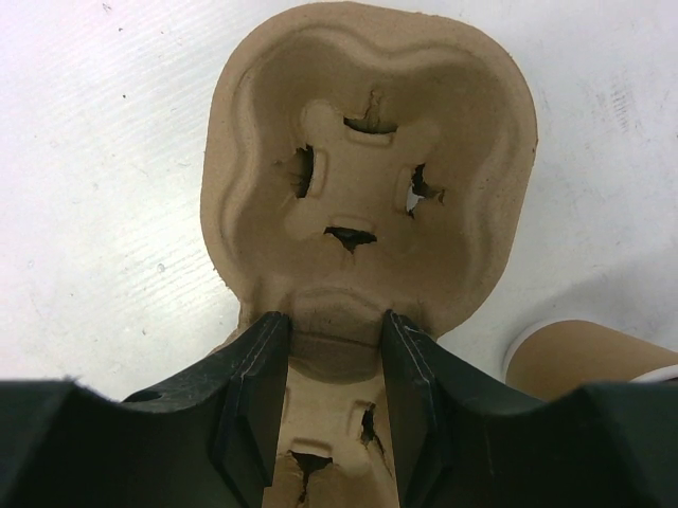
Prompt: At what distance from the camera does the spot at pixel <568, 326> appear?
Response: Depth: 0.210 metres.

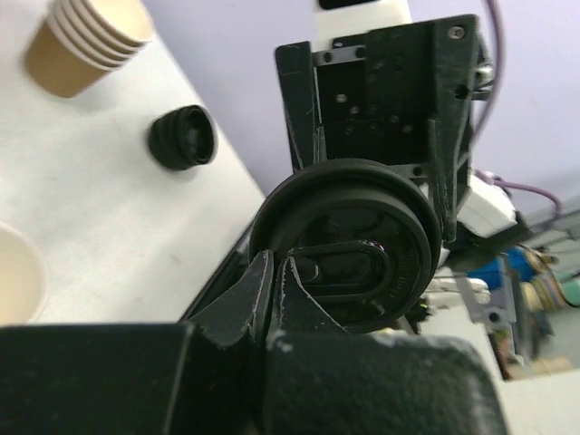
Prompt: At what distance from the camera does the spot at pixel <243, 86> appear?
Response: Depth: 0.752 metres.

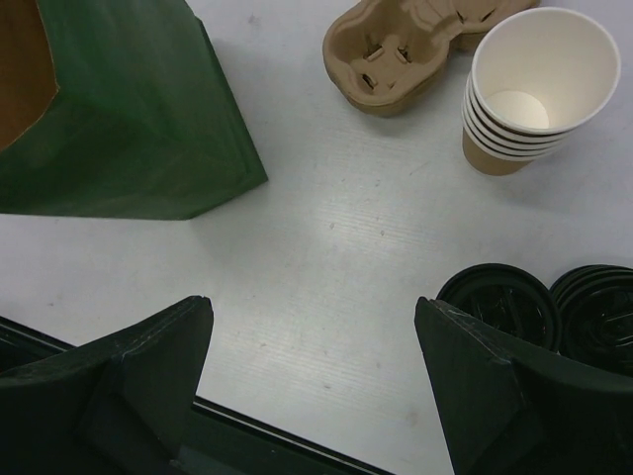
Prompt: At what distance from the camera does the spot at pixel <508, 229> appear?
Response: Depth: 0.375 metres.

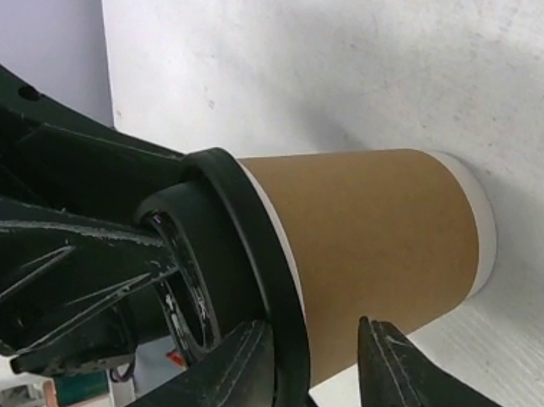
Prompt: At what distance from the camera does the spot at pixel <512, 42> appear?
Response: Depth: 0.178 metres.

